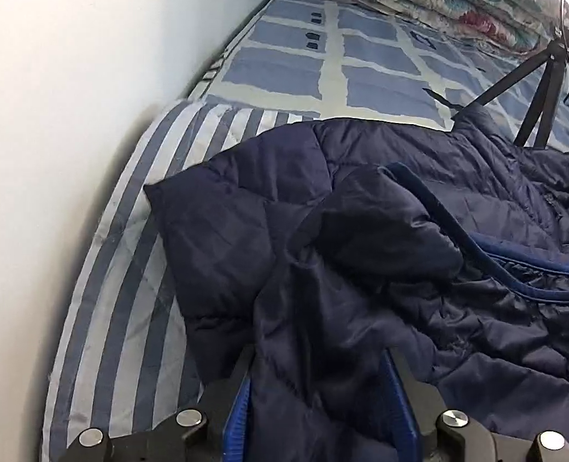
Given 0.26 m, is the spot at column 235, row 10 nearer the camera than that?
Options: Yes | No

No

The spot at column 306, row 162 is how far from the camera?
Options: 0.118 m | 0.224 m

0.224 m

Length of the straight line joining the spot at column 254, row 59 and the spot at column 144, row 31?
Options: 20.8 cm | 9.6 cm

20.8 cm

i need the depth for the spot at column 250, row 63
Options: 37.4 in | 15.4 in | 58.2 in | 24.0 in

15.4 in

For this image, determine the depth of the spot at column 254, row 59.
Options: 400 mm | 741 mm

400 mm

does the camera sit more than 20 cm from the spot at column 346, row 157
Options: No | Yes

Yes

